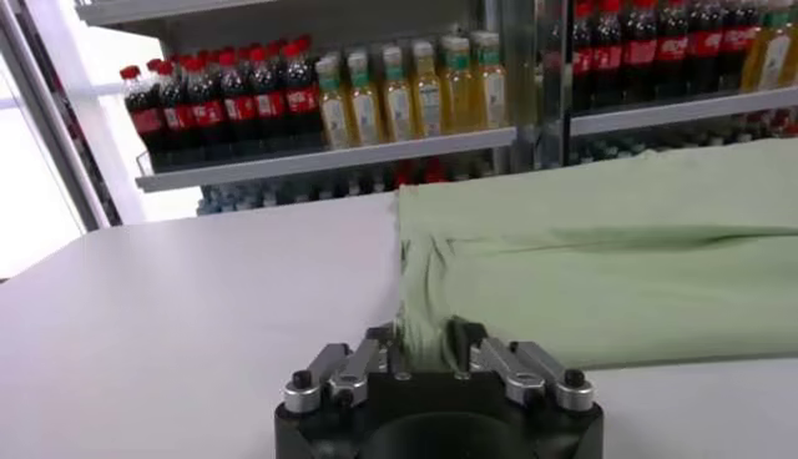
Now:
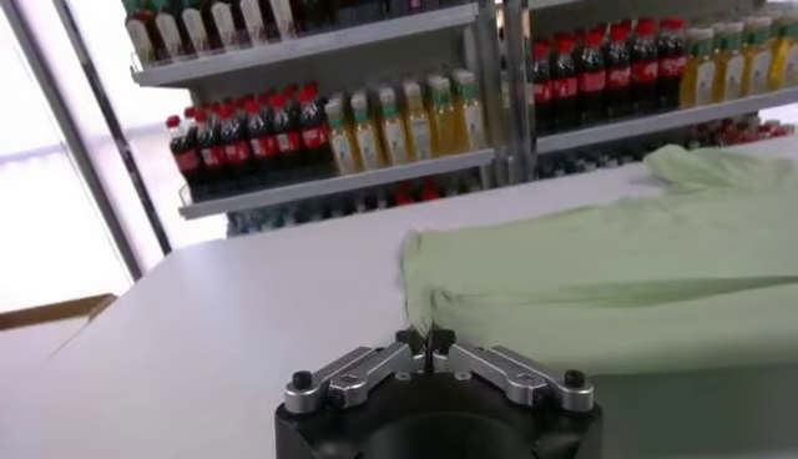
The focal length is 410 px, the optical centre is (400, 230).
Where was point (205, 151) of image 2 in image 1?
[168, 111]
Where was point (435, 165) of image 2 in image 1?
[446, 143]
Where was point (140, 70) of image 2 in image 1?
[88, 3]
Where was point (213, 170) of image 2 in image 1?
[178, 134]
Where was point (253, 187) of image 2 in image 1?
[226, 158]
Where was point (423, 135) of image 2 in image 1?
[433, 106]
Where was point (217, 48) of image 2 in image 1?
out of view
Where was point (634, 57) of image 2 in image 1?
[693, 26]
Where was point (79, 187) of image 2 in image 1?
[36, 149]
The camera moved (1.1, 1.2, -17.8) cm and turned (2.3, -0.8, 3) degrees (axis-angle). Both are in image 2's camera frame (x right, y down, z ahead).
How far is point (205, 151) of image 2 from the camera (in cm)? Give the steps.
Same point in image 1: (168, 111)
Lens distortion: small
Without the rotation = (168, 111) rotated by (-2.3, 0.8, -3) degrees = (172, 141)
Parallax in x = 172 - 205 = -33 px
Pixels from centre = 172 - 400 = -228 px
Depth = (focal length * move right - pixels from centre * move ahead) / parallax = (410 * 1.1 - (-228) * (-17.8)) / (-33) = (451 - 4058.4) / (-33) = -3607.4 / (-33) = 109.3 cm
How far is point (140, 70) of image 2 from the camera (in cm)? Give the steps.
Same point in image 1: (88, 3)
Lens distortion: small
Without the rotation = (88, 3) rotated by (-2.3, 0.8, -3) degrees = (92, 42)
Parallax in x = 92 - 140 = -48 px
Pixels from centre = 92 - 400 = -308 px
Depth = (focal length * move right - pixels from centre * move ahead) / parallax = (410 * 1.1 - (-308) * (-17.8)) / (-48) = (451 - 5482.4) / (-48) = -5031.4 / (-48) = 104.8 cm
